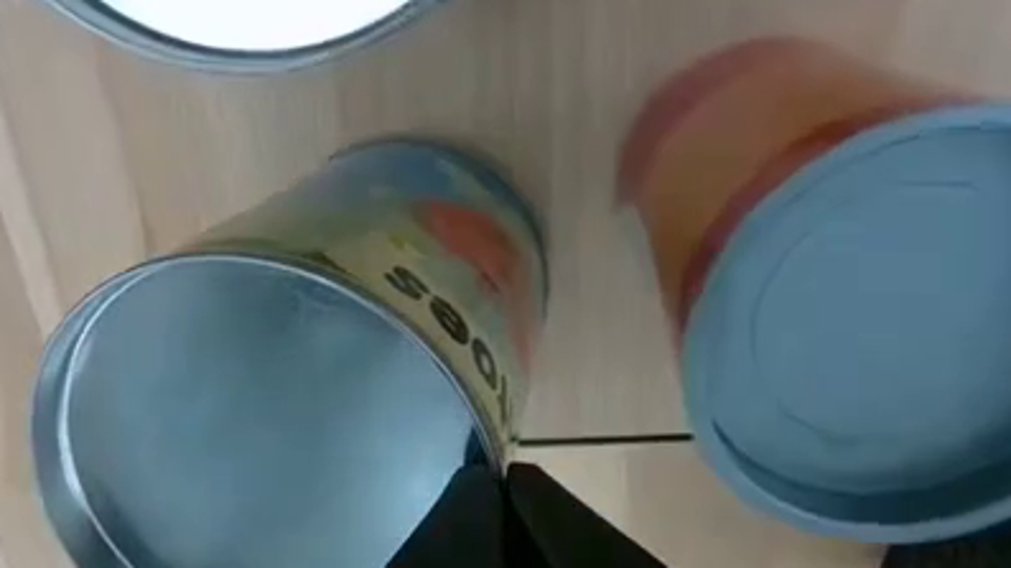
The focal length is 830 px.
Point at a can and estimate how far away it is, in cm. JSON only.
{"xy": [928, 245], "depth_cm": 11.0}
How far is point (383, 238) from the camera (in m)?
0.118
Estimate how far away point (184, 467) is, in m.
0.131
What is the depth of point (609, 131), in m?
0.185
